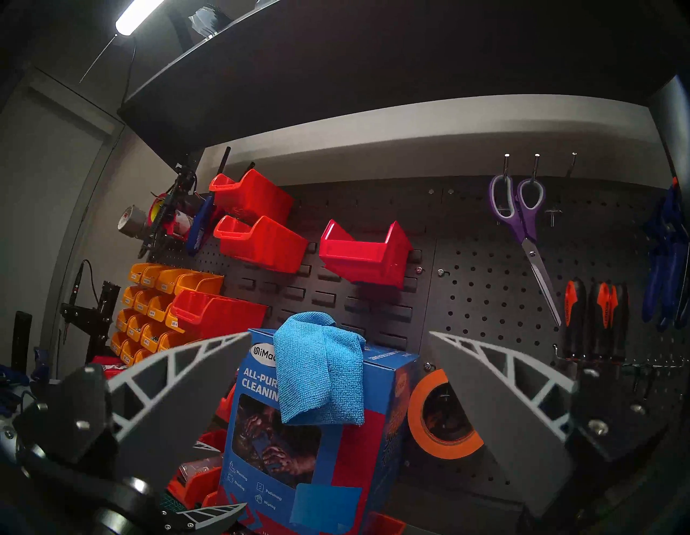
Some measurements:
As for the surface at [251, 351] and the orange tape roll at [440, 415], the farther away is the orange tape roll at [440, 415].
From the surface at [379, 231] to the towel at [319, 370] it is 320 mm.
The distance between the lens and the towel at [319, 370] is 242 mm.
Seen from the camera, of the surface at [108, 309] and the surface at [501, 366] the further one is the surface at [108, 309].
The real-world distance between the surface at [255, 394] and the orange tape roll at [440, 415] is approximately 251 mm.
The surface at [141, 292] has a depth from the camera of 710 mm.
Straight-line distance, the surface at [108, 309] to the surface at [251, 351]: 672 mm.
